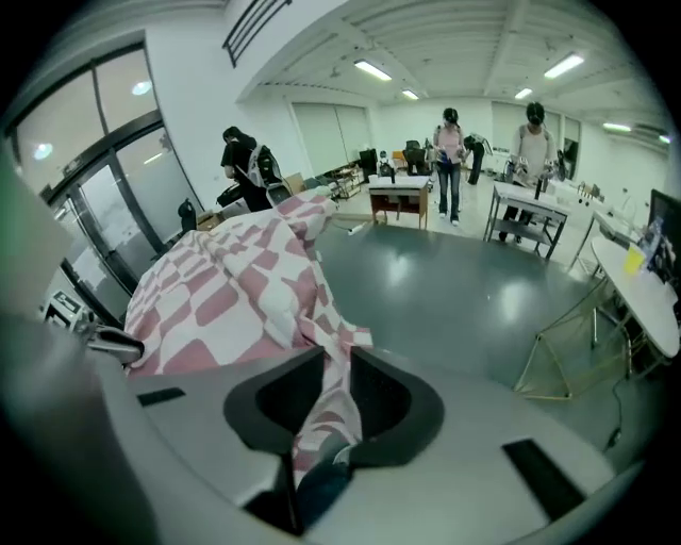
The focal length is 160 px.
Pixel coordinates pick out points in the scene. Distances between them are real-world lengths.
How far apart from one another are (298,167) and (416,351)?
3751mm

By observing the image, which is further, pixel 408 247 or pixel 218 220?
pixel 218 220

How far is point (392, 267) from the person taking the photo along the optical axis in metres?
1.334

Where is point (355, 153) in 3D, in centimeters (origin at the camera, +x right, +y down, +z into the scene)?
(61.0, -371.0, 461.6)

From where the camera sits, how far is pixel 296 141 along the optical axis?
9.468 ft

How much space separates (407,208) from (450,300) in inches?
49.22

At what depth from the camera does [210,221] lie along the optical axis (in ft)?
6.481

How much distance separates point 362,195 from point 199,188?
11.773 ft

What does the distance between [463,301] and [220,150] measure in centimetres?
362.5

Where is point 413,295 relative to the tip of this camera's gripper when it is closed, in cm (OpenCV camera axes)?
(54.7, 14.6, 96.7)

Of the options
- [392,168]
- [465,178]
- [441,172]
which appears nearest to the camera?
[392,168]

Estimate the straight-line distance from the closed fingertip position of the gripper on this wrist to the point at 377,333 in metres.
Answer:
0.936

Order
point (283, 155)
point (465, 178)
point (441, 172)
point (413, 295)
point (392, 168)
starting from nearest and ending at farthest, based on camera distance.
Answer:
point (413, 295) → point (392, 168) → point (441, 172) → point (283, 155) → point (465, 178)

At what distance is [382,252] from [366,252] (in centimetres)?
15.8

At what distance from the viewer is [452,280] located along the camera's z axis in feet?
3.512

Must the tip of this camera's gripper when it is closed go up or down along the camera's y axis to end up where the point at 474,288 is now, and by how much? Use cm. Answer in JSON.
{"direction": "down", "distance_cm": 10.4}

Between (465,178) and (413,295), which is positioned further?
(465,178)

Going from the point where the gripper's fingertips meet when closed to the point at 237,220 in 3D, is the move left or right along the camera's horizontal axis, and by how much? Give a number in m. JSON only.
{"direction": "left", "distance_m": 0.465}

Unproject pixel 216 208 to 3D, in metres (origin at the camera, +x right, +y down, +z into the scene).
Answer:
(-1.904, -0.935, 2.113)

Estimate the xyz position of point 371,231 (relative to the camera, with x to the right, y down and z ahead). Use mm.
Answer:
(412, -427, 1870)

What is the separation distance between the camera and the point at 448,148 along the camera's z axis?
5.383 feet

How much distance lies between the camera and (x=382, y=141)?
4981 mm

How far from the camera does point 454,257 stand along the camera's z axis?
1.240 m

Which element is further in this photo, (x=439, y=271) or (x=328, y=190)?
(x=328, y=190)

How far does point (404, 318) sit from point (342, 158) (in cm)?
481.7

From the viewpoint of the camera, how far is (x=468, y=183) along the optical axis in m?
3.345

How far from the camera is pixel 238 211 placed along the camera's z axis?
220.8 centimetres
